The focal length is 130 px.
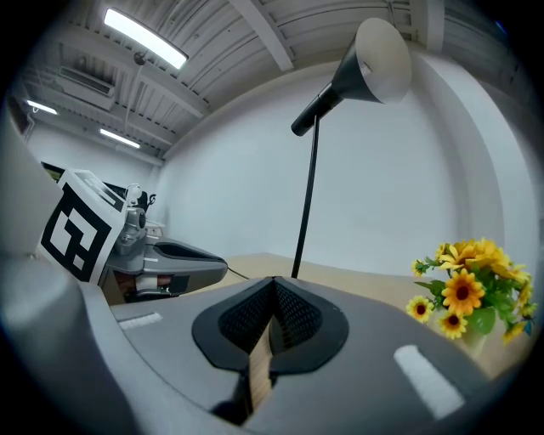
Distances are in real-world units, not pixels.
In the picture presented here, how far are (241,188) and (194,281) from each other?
107.9 cm

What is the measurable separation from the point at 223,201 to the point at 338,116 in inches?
49.34

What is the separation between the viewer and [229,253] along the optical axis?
1077mm

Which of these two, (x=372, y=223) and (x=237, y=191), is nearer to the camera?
(x=372, y=223)

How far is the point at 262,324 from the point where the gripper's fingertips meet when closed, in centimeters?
4.1

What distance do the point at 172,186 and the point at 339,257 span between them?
2.981 meters

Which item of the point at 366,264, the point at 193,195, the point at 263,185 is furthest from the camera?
the point at 193,195

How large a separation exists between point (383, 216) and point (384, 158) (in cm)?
35.6

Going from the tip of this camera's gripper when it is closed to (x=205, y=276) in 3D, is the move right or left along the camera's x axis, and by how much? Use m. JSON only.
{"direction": "left", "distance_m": 0.064}

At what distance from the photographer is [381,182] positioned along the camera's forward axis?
1.898ft

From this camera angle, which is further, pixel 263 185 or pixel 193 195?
pixel 193 195

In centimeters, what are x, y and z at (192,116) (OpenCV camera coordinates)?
(-188.7, -230.5, 229.1)

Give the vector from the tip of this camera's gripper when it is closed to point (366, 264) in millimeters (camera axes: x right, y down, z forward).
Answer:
(486, 203, 436)

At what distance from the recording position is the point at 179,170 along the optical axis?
2.111m

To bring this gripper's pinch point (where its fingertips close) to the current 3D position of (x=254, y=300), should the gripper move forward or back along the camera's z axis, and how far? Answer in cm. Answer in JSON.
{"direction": "back", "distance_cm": 3.2}

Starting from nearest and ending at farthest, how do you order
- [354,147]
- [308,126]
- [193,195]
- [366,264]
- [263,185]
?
[308,126] → [366,264] → [354,147] → [263,185] → [193,195]

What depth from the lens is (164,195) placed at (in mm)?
2397

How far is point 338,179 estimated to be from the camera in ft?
2.309

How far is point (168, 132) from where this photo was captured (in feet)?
9.008

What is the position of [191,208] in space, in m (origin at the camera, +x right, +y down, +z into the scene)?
(-1.093, -0.080, 1.564)

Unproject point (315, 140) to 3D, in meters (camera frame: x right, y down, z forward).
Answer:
(0.087, -0.150, 0.232)

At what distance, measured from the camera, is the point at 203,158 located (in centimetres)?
164.4

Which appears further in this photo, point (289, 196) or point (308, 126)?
point (289, 196)

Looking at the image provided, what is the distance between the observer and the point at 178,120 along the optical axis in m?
2.378

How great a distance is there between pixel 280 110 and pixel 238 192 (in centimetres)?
92.2

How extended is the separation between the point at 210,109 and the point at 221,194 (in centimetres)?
219.6

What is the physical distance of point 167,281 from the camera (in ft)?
0.291
